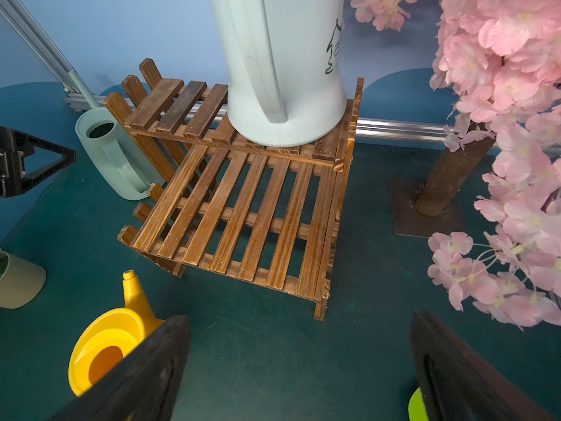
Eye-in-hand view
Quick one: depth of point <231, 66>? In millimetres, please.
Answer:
approximately 222 millimetres
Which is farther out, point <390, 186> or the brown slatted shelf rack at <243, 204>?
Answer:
point <390, 186>
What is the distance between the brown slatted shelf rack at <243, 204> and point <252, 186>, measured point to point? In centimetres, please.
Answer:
approximately 3.3 centimetres
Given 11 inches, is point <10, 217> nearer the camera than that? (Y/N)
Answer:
N
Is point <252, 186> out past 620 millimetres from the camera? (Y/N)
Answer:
N
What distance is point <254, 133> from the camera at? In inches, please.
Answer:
approximately 9.9 inches
